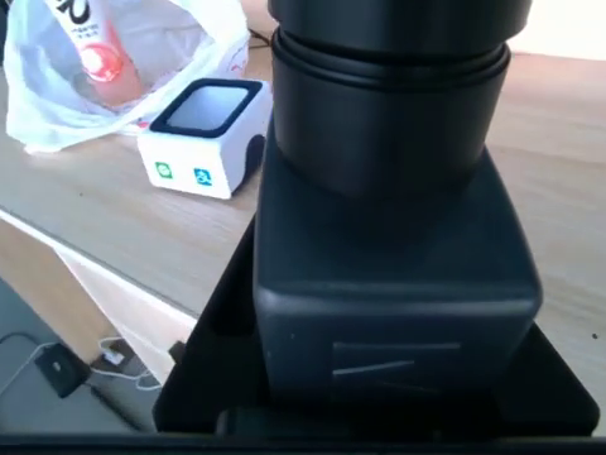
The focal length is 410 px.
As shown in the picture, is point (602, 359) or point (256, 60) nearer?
point (602, 359)

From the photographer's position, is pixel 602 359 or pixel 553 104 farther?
pixel 553 104

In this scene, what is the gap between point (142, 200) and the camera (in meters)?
0.430

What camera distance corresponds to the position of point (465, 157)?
6.2cm

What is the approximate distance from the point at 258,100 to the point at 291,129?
1.169 feet

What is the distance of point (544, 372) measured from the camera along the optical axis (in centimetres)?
7.2

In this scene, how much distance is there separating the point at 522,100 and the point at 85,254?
1.522ft

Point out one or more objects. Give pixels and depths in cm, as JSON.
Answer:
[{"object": "scanner", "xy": [208, 137], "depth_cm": 36.8}, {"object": "bottle", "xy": [107, 68], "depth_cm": 58.4}]

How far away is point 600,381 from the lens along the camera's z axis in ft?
0.734

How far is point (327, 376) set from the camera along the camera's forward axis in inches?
2.53

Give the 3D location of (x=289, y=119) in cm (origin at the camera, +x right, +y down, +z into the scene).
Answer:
(-0.2, -1.7, 6.4)

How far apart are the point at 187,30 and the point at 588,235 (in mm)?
680

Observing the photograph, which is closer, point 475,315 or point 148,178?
point 475,315

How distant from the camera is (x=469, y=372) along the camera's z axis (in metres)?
0.063

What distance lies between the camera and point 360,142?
58mm

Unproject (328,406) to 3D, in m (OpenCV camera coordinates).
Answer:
(0.004, 0.030, 0.070)

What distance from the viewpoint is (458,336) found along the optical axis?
0.190 ft

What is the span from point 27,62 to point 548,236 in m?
0.668
